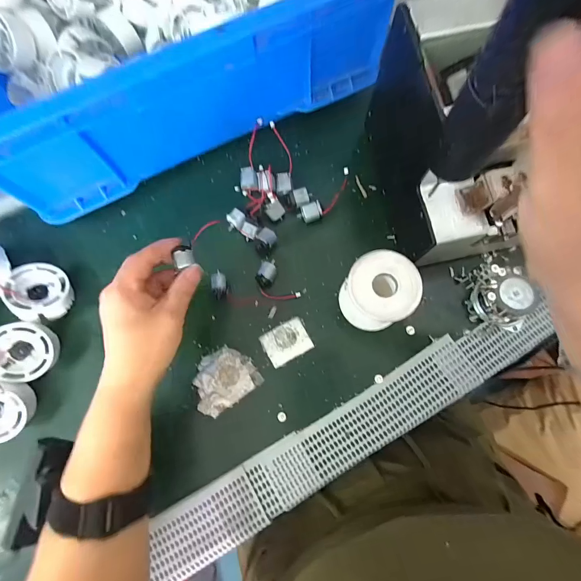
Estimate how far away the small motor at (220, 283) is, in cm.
34.6
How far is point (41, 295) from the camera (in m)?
0.320
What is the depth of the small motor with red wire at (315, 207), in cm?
36.5
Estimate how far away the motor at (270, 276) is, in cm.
34.6
